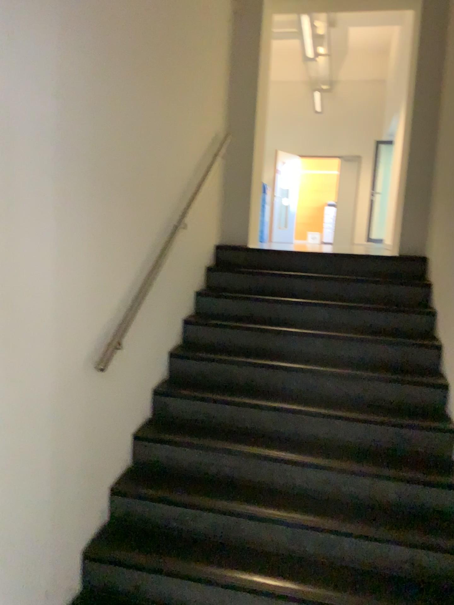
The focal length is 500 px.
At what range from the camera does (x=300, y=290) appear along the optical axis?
3752 mm

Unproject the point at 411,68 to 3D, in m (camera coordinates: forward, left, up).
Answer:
(3.97, -1.46, 1.79)

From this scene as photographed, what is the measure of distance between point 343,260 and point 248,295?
2.93ft

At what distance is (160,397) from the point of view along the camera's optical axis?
2.97 m

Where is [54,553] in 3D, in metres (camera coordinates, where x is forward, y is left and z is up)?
(1.95, 0.66, -1.00)

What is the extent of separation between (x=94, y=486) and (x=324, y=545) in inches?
41.6

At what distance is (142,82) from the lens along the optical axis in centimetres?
239

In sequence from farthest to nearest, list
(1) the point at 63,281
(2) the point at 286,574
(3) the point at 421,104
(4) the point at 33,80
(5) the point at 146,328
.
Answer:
(3) the point at 421,104, (5) the point at 146,328, (2) the point at 286,574, (1) the point at 63,281, (4) the point at 33,80

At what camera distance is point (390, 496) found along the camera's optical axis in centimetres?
241

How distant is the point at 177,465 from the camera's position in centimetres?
263

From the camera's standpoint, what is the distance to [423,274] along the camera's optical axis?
3816 millimetres

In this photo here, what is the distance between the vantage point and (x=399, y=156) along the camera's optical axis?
4.08 meters

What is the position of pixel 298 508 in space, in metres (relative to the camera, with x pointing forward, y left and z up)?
(2.40, -0.34, -1.01)

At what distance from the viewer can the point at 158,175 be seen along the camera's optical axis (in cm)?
272

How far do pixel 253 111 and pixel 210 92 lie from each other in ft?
3.08

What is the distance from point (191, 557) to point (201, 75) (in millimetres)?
2837

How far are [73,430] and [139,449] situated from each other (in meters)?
0.74

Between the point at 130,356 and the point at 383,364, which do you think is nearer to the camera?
the point at 130,356

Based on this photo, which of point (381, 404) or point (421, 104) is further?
point (421, 104)

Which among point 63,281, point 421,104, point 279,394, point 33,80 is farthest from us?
point 421,104

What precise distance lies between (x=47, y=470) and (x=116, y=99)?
1512 millimetres

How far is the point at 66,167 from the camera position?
1806 millimetres

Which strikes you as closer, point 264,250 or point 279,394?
point 279,394
